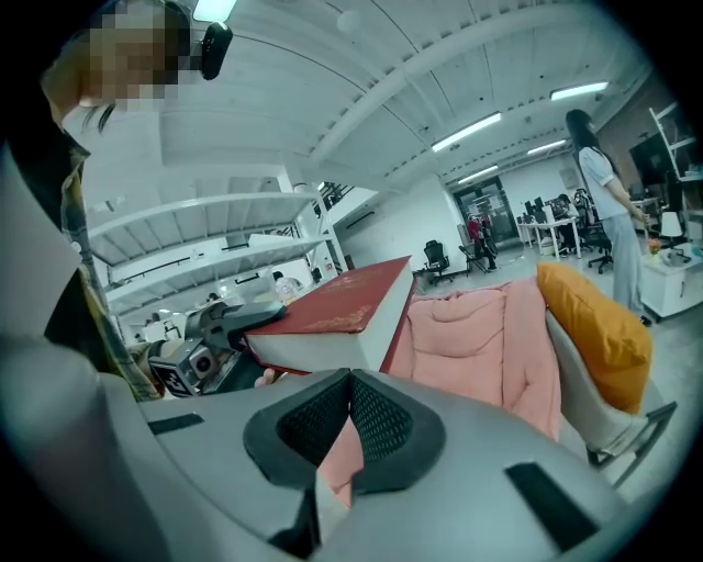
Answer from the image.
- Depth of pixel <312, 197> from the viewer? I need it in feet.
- Around 4.6 feet.
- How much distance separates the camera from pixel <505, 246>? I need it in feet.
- Around 12.1 feet.
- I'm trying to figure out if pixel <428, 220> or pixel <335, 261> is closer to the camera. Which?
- Pixel <335, 261>.
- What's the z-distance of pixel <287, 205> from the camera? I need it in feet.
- Around 4.5 feet.
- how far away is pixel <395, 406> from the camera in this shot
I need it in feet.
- Around 0.2 feet.
